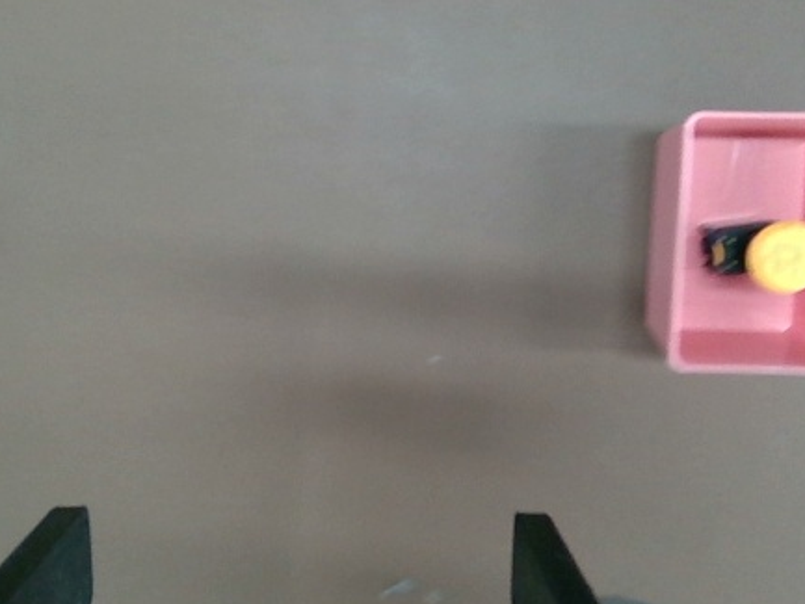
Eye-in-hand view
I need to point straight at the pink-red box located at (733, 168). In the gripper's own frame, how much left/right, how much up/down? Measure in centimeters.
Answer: right 25 centimetres, then up 9 centimetres
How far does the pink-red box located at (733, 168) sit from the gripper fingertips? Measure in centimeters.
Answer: approx 40 centimetres
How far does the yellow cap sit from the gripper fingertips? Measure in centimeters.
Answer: approx 33 centimetres
